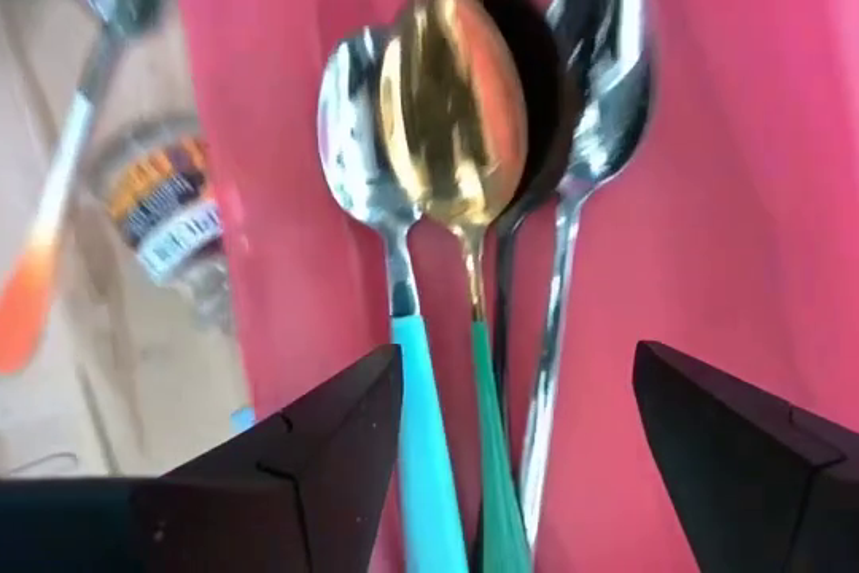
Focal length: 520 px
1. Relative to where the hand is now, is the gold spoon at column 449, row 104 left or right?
left
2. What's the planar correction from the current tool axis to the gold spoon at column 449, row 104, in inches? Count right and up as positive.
-0.7, 2.0
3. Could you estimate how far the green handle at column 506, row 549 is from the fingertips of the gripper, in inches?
3.0
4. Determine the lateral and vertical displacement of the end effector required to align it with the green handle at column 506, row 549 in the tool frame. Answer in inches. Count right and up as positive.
-0.1, -2.9
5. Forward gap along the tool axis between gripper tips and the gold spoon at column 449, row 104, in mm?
41
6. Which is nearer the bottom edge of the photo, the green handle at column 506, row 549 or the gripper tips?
the green handle at column 506, row 549
